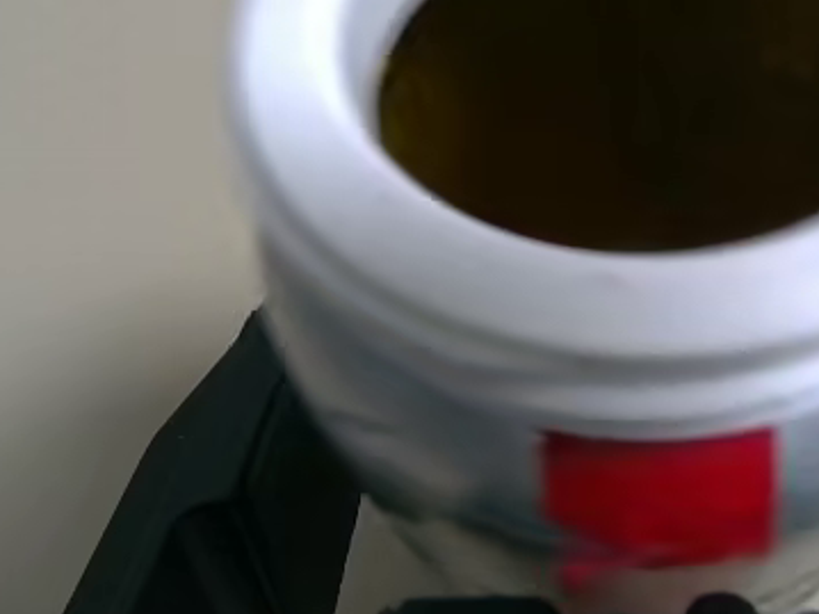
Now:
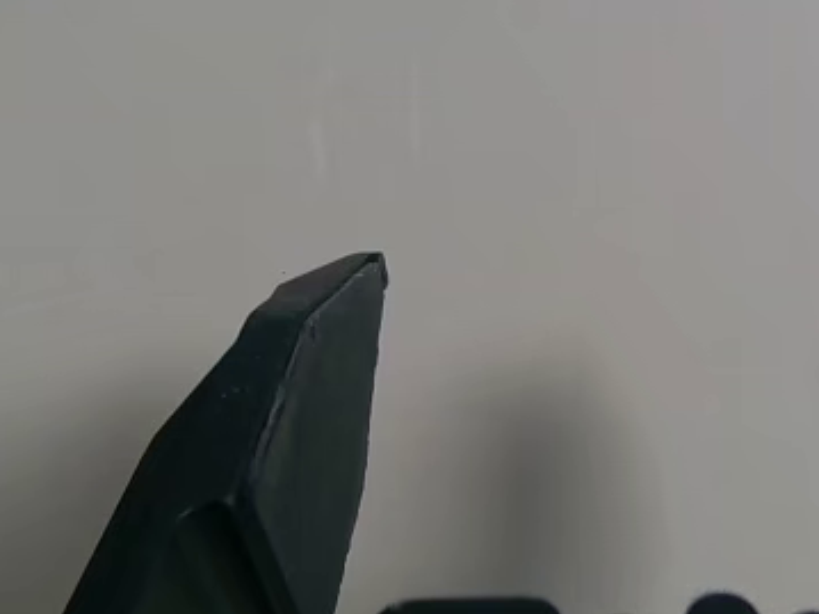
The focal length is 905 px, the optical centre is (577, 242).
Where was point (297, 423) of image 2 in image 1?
on the gripper
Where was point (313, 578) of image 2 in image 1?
on the gripper
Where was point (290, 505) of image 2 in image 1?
on the gripper
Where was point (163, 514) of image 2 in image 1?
on the gripper
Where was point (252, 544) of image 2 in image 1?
on the gripper
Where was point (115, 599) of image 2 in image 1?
on the gripper
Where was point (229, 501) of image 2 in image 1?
on the gripper
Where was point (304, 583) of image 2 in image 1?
on the gripper
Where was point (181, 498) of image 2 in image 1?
on the gripper
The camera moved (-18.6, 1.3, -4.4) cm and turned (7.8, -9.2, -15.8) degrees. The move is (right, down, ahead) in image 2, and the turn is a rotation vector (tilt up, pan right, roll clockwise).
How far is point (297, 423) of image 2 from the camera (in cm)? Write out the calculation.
In image 1: it moves with the camera, so can't triangulate
Depth ≈ 9.2 cm
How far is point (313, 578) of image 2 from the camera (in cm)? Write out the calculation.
In image 1: it moves with the camera, so can't triangulate
Depth ≈ 9.0 cm
